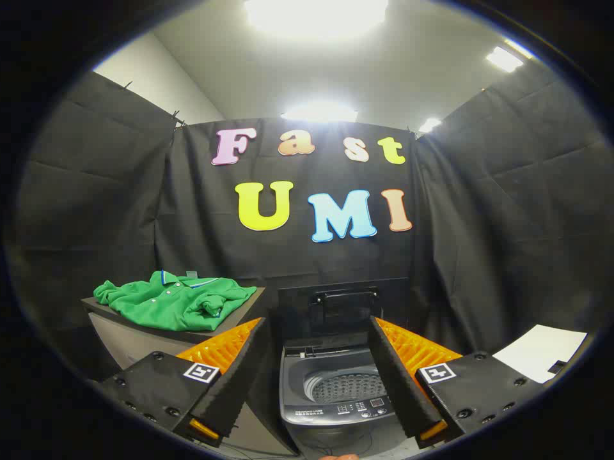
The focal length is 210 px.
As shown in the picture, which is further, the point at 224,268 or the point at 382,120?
the point at 382,120

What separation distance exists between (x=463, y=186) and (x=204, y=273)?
5.184ft

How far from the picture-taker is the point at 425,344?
0.089 metres

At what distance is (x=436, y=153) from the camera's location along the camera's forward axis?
3.980ft

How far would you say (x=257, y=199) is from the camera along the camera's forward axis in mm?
1154

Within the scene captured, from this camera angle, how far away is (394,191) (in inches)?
50.21

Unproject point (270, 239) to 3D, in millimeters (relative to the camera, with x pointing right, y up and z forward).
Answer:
(-194, -56, 1109)

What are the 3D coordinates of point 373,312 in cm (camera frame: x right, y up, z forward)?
(17.7, -25.5, 50.1)

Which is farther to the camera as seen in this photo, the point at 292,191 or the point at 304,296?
the point at 292,191

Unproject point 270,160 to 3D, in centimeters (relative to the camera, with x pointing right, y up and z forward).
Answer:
(-22.7, 48.8, 121.2)

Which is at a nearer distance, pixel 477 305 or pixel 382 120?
pixel 477 305

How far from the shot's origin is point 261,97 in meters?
2.099

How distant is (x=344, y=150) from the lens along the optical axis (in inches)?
50.85

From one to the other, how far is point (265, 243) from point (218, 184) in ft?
1.607

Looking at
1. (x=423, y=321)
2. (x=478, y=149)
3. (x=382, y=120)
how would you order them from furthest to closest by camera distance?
(x=382, y=120), (x=423, y=321), (x=478, y=149)

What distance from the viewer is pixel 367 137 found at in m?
1.378

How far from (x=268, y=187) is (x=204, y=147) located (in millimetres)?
552

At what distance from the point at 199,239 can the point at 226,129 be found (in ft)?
2.814

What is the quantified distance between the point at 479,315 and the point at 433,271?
46.8cm

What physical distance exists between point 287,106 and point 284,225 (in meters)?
2.234

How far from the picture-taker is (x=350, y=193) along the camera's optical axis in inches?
47.34

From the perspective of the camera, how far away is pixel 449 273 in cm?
96.8

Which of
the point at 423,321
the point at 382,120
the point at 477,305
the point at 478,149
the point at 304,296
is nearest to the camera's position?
the point at 304,296
